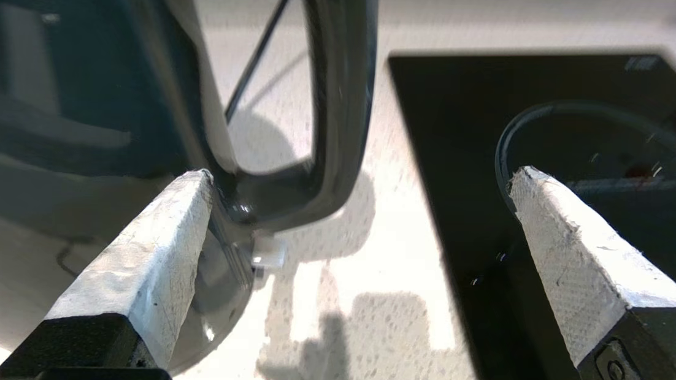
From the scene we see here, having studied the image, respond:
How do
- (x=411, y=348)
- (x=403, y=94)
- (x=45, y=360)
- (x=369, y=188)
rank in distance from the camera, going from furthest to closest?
(x=403, y=94) → (x=369, y=188) → (x=411, y=348) → (x=45, y=360)

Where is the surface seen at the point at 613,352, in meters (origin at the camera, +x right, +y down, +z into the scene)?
(0.054, 0.032, 0.079)

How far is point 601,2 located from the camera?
460 millimetres

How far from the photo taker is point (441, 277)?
275 millimetres

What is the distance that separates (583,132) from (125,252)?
0.394 meters

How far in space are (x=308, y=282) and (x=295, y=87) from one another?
19.2 cm

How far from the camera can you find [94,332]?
6.9cm

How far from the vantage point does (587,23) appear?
46.5 cm

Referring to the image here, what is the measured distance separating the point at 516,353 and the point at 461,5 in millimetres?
356

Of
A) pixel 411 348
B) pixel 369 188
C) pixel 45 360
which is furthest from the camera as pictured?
pixel 369 188

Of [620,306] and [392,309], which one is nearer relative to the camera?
[620,306]

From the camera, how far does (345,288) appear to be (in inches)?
10.44

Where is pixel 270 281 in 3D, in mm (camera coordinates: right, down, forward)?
(-45, 61, 264)

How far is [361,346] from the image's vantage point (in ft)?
0.801

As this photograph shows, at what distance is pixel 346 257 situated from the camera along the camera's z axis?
278mm

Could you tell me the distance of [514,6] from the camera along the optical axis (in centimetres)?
44.5

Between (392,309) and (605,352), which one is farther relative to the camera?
(392,309)

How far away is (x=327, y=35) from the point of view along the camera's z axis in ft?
0.355

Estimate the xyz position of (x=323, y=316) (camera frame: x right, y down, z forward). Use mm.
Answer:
(-10, 81, 253)

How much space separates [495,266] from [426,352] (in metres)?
0.080

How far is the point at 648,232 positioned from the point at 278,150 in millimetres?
296

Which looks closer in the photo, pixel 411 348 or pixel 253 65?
pixel 411 348

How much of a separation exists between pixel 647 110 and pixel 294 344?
39.9 centimetres
